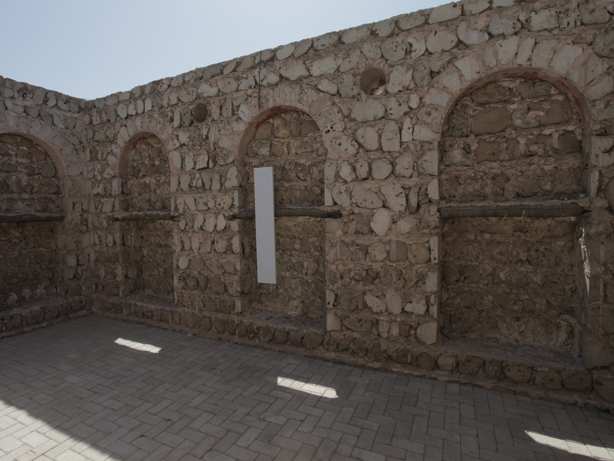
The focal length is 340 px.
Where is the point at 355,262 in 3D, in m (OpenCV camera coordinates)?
(0.57, 0.38, 4.09)

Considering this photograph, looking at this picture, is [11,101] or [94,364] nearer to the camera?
[94,364]

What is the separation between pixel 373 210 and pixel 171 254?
3688 mm

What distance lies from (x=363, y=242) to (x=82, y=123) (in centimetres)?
578

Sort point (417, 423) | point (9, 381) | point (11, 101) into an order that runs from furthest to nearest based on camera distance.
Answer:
1. point (11, 101)
2. point (9, 381)
3. point (417, 423)

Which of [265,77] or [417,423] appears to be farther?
[265,77]

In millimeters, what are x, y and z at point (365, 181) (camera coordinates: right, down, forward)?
(677, -572, 3991)

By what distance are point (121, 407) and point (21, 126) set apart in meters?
4.96

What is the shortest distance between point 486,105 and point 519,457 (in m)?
3.28

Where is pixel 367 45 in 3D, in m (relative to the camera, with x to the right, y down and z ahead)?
(0.68, -2.11, 3.91)

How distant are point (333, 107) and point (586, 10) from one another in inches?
96.5

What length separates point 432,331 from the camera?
3.78 m

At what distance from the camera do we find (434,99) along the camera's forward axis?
12.0 feet

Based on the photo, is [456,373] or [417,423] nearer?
[417,423]

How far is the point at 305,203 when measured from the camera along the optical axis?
4.66 m

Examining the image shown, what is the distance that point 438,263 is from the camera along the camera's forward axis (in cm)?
375

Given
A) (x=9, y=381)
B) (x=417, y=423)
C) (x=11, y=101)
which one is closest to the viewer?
(x=417, y=423)

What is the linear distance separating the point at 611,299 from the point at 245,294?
4.07 metres

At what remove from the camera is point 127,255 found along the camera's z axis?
6061 mm

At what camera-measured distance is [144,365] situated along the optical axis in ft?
13.5

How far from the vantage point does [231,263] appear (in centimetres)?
485

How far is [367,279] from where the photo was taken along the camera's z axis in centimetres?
405

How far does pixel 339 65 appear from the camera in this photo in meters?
4.07
